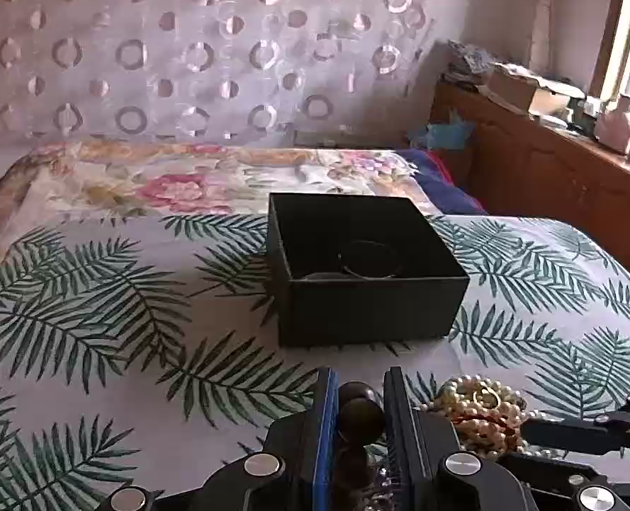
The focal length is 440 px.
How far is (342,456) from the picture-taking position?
118mm

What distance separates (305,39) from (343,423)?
2142mm

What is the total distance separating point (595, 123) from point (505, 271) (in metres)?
1.661

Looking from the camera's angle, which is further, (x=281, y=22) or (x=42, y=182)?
(x=281, y=22)

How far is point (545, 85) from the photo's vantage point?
1.568 m

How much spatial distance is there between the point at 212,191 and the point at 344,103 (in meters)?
1.245

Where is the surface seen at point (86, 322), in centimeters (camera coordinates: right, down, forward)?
(-17.0, 4.7, 28.7)

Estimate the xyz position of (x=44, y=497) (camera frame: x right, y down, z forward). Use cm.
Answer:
(-14.7, 12.3, 17.0)

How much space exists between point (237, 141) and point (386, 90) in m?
0.821

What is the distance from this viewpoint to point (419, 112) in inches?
89.78

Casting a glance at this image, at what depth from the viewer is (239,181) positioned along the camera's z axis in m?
1.256

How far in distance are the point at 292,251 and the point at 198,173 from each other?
0.968m

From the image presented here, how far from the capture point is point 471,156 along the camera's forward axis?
6.493 feet

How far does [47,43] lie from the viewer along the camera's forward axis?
1.585 metres

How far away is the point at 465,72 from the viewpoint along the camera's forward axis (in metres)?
2.064

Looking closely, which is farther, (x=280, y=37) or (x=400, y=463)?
(x=280, y=37)

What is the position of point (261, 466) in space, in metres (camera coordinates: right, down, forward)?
(-0.011, 0.041, 0.078)

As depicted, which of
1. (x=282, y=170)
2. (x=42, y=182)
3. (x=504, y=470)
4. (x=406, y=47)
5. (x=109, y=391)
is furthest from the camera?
(x=406, y=47)

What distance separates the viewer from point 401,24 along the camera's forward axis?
199.0 cm

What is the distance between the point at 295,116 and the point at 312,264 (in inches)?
75.84

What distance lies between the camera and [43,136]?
71.06 inches

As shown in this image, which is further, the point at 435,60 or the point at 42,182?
the point at 435,60

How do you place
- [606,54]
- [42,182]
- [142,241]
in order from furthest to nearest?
[606,54]
[42,182]
[142,241]
